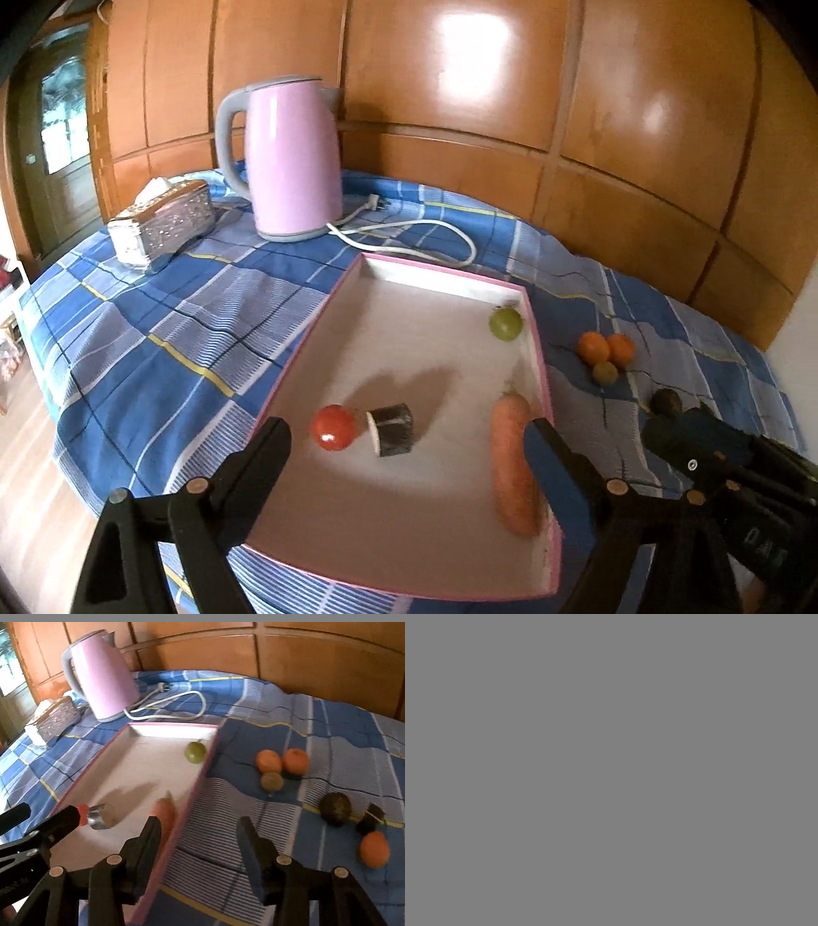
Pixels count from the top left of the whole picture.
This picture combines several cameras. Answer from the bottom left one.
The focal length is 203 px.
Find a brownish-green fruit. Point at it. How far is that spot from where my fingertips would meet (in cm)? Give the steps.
Where the fingertips would meet: pixel (199, 823), depth ≈ 12.9 cm
Brownish-green fruit: pixel (272, 781), depth ≈ 24.1 cm
Forward = object depth − fingertip depth = 24.1 − 12.9 = 11.2 cm
Right of the fingertips ≈ 9.2 cm
Down from the fingertips ≈ -1.9 cm
Straight-line distance = √(forward² + right² + down²) = √(11.2² + 9.2² + (-1.9)²) = 14.6 cm
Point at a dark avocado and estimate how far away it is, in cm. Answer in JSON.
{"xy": [335, 808], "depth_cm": 18.8}
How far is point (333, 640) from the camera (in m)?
0.306
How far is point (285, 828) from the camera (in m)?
0.206
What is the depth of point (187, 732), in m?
0.351
